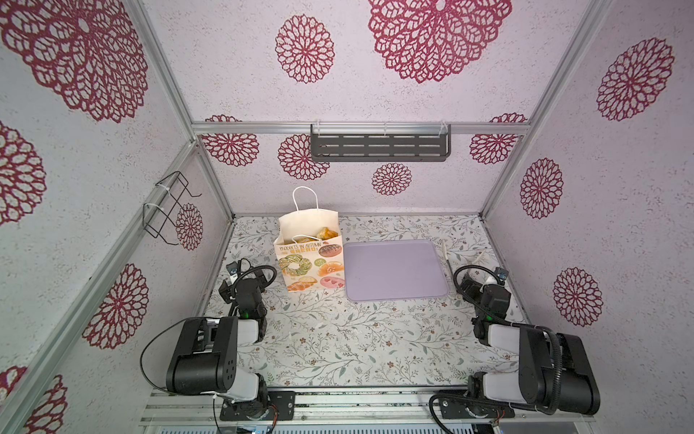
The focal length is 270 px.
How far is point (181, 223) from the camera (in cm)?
92.4
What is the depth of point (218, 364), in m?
0.45
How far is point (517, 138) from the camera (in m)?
1.00
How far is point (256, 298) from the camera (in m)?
0.73
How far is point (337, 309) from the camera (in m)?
0.95
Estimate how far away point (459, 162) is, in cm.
108.3
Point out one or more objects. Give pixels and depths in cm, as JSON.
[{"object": "printed white paper bag", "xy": [309, 250], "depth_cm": 83.0}, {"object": "knotted golden bun", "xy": [325, 234], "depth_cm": 90.0}]
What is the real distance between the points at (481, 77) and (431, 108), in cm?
16.5
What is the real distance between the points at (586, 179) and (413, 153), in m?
0.50
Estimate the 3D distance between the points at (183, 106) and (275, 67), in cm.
33.5
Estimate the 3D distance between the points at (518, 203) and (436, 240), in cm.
33.7
